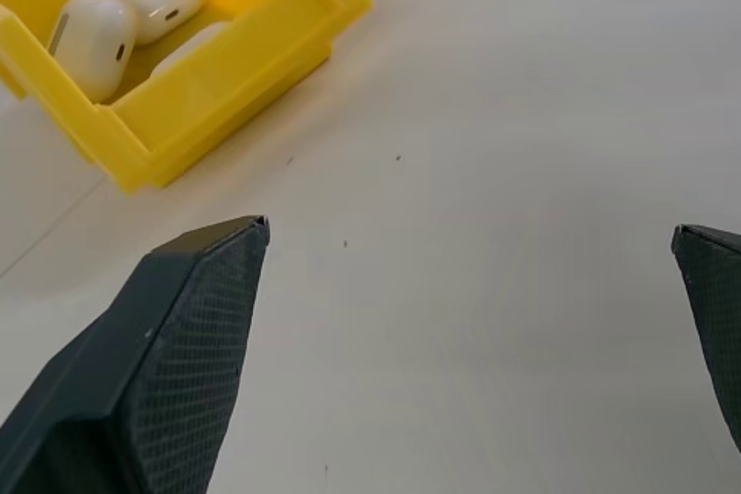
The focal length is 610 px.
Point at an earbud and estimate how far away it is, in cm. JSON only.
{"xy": [94, 36], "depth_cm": 31.2}
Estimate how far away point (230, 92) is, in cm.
25.7
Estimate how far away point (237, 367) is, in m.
0.087
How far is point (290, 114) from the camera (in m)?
0.293
